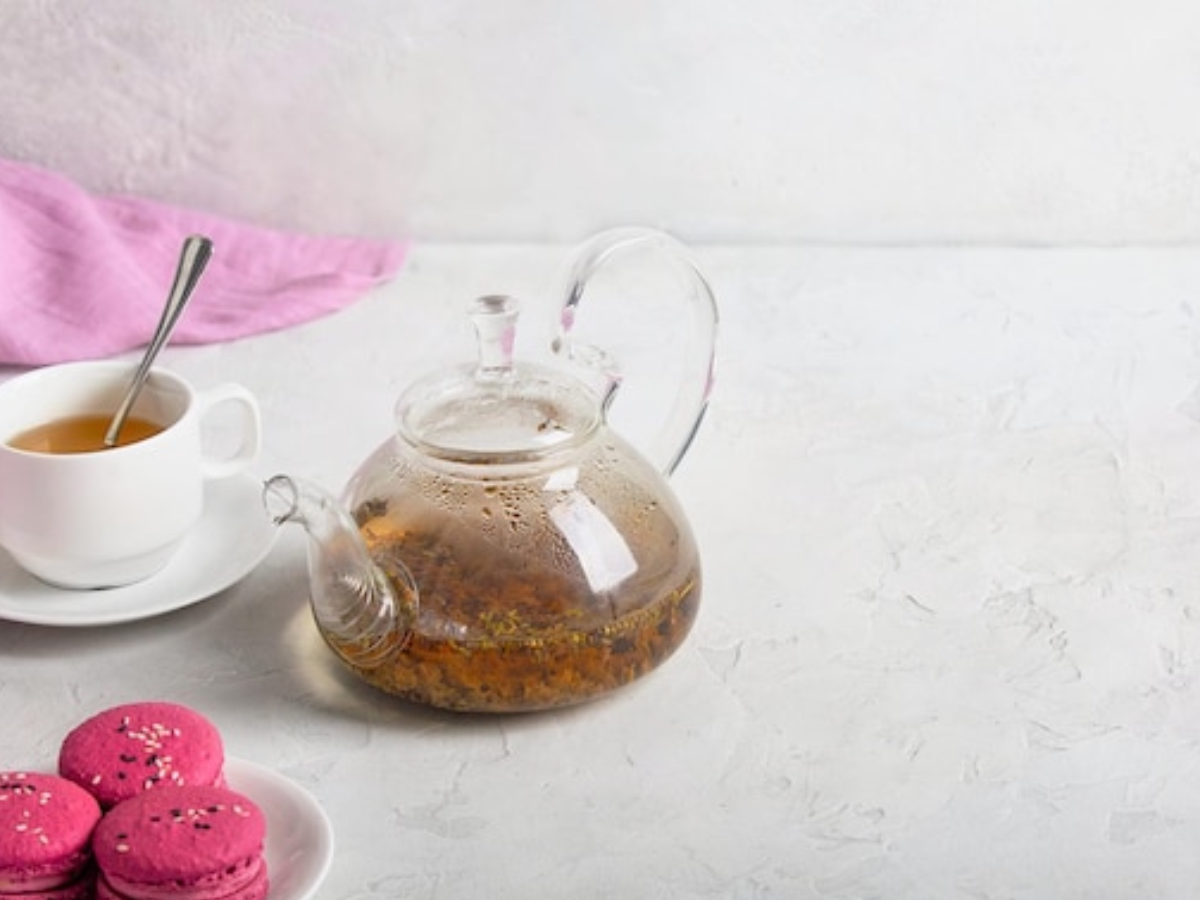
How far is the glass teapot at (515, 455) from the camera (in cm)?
118.9
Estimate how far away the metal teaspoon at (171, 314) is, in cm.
133.2
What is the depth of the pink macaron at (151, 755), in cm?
111.3
